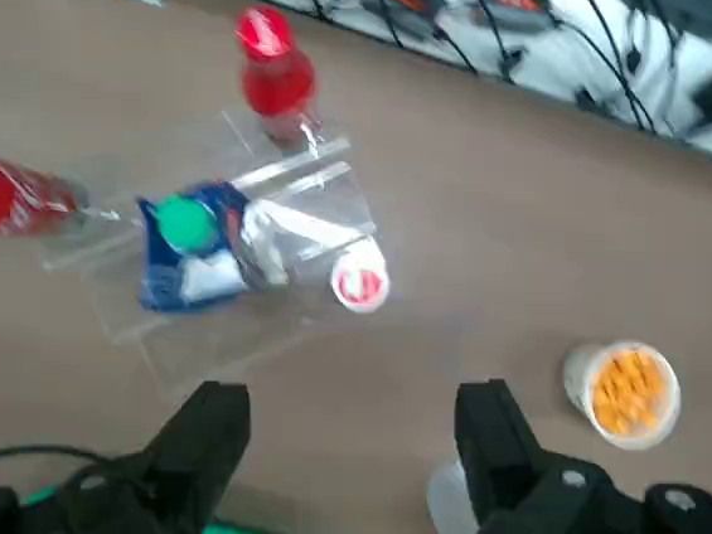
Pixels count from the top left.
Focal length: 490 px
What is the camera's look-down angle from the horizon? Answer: 86 deg
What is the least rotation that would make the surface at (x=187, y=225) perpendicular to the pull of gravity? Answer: 15 deg
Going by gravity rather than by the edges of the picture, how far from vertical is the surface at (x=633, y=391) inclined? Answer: 82 deg
